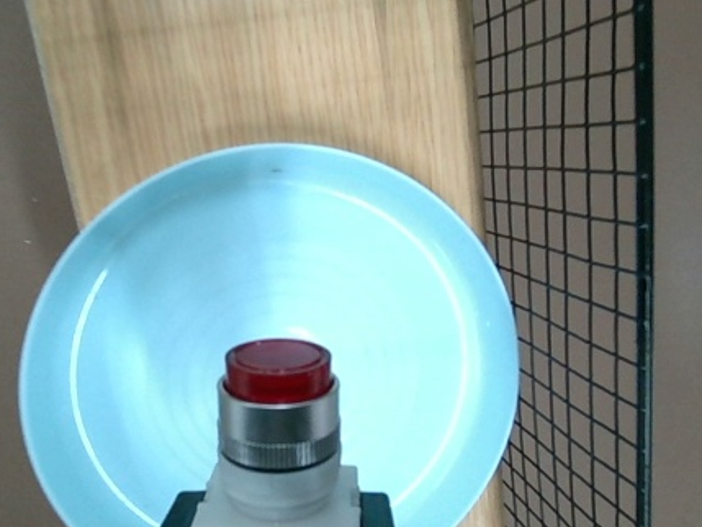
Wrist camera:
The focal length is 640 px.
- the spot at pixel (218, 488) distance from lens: 0.14 meters.
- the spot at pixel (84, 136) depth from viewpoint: 0.22 meters.
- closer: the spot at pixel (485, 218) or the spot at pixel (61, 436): The spot at pixel (61, 436).
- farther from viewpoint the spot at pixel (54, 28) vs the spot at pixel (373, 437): The spot at pixel (373, 437).
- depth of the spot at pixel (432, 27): 0.24 meters.
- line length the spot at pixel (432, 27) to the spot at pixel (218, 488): 0.18 meters.
